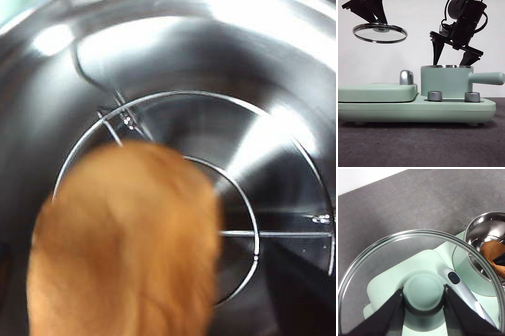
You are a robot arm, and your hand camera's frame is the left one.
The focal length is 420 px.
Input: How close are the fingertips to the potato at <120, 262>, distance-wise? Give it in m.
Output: 0.014 meters
